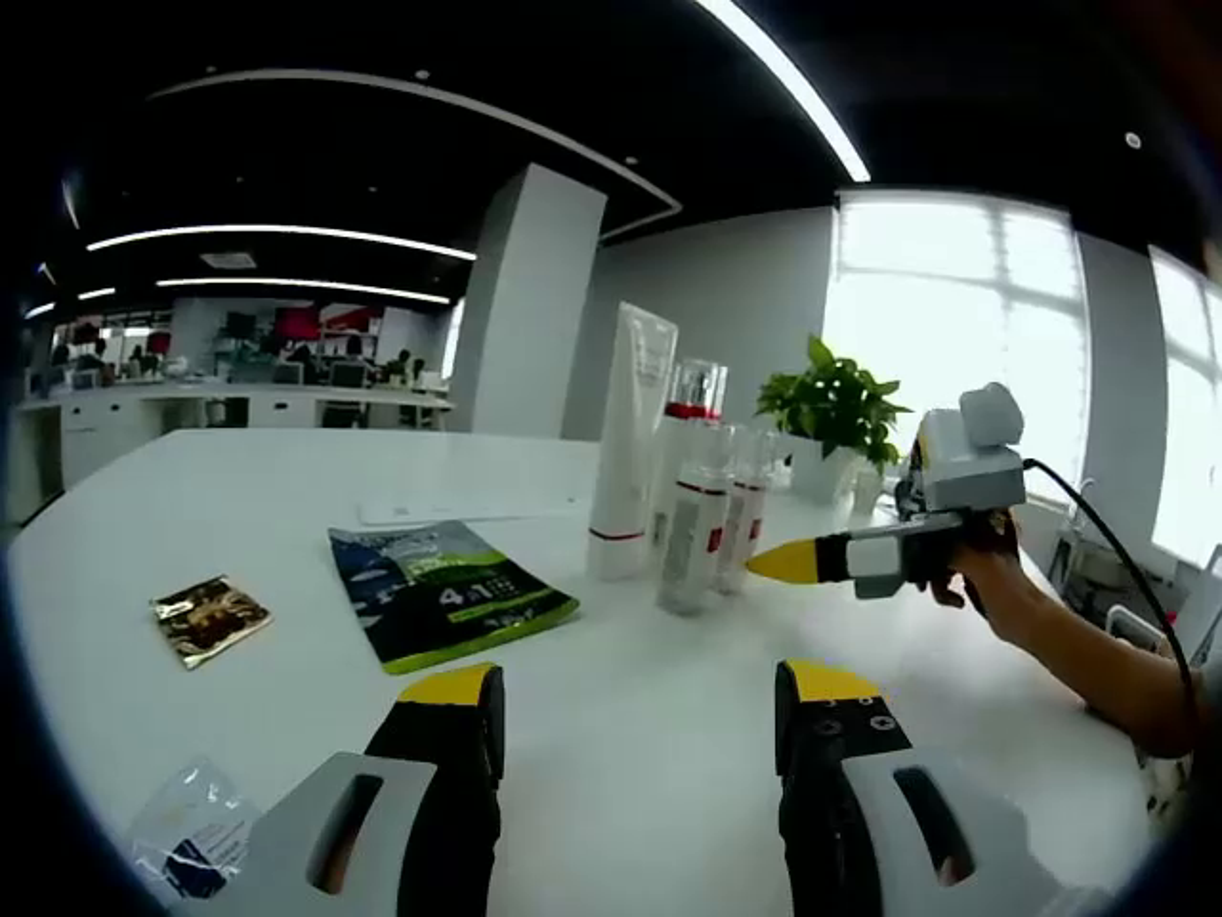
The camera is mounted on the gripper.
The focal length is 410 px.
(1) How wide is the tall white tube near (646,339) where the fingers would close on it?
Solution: About 3.6 centimetres across.
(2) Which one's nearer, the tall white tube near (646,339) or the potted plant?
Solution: Looks like the tall white tube.
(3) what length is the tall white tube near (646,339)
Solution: My estimate is 18.1 centimetres.
